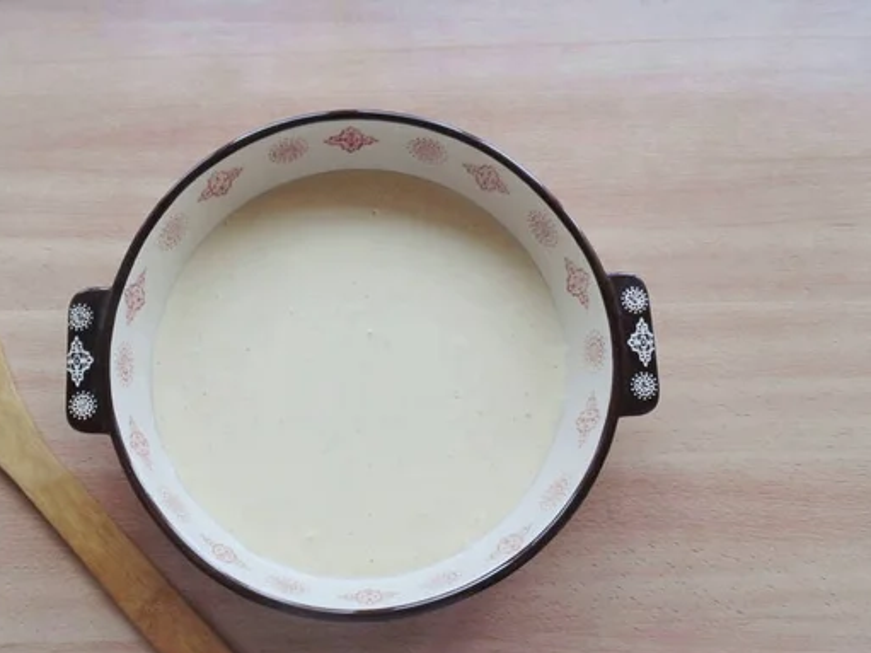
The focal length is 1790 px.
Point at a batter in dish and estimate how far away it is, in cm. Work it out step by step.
Pixel: (358, 372)
Opposite edges: (164, 444), (553, 307)
Size in pixels = √((553 − 164)² + (444 − 307)²) = 412 px
Real size ≈ 20.8 cm
Distance = focal length × real size ÷ size in pixels = 1790 × 20.8 ÷ 412 = 90.4 cm
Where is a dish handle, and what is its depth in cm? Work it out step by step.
Pixel: (87, 364)
Opposite edges: (87, 288), (87, 432)
Size in pixels = 432 − 288 = 144 px
Real size ≈ 6.8 cm
Distance = focal length × real size ÷ size in pixels = 1790 × 6.8 ÷ 144 = 84.5 cm
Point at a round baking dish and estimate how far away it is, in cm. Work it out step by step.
Pixel: (440, 162)
Opposite edges: (72, 346), (655, 357)
Size in pixels = √((655 − 72)² + (357 − 346)²) = 583 px
Real size ≈ 28.6 cm
Distance = focal length × real size ÷ size in pixels = 1790 × 28.6 ÷ 583 = 87.8 cm
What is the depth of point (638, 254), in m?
0.938
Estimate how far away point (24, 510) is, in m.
0.912
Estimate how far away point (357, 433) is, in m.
0.901
